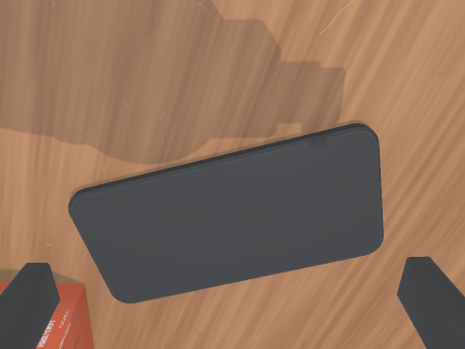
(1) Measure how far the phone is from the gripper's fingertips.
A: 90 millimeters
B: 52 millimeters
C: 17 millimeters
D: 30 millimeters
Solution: A: 90 millimeters
